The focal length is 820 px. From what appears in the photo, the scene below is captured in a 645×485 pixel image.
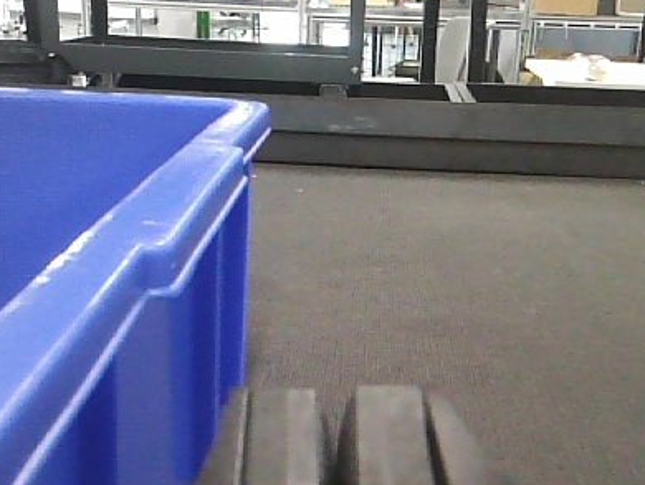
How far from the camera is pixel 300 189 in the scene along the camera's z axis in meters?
0.886

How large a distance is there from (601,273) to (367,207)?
24.7 centimetres

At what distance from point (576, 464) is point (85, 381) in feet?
1.061

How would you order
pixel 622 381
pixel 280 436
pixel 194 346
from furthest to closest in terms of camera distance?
pixel 622 381, pixel 194 346, pixel 280 436

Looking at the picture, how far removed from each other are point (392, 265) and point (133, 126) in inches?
12.90

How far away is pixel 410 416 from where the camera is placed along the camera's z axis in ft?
0.331

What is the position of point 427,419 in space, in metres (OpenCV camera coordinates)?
(0.013, 0.022, 0.100)

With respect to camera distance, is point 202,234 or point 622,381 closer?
point 202,234

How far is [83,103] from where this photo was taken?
0.408m

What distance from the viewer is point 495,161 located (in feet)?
3.254

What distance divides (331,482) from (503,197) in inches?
32.73

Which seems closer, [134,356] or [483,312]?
[134,356]

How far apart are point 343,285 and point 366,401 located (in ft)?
1.782

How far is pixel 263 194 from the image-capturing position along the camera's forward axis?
0.872 metres

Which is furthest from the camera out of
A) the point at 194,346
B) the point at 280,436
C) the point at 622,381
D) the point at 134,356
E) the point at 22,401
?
the point at 622,381

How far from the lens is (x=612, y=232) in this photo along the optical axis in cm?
78.9

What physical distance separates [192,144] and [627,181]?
2.513ft

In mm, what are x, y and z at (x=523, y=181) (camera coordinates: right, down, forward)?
(237, -72, 960)

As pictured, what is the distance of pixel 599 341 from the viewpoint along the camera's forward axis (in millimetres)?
561

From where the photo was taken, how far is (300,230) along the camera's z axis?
2.508 ft

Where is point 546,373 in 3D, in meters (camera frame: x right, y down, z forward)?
(0.141, 0.082, 0.518)

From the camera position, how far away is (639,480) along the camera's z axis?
1.349ft

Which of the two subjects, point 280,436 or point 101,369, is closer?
point 280,436
